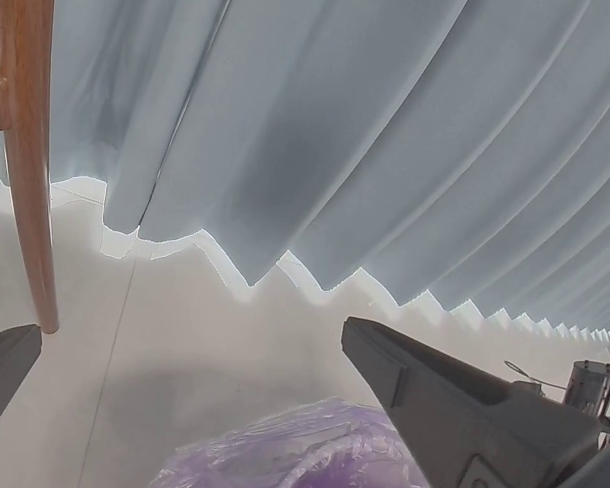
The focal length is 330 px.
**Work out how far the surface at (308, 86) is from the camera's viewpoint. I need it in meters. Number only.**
0.402

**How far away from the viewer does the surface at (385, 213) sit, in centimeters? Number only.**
57.3

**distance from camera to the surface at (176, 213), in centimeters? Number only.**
48.7

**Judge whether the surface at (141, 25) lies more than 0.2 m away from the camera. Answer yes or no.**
Yes.

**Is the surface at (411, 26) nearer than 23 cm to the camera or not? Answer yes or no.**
No.

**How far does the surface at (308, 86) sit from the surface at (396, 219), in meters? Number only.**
0.271

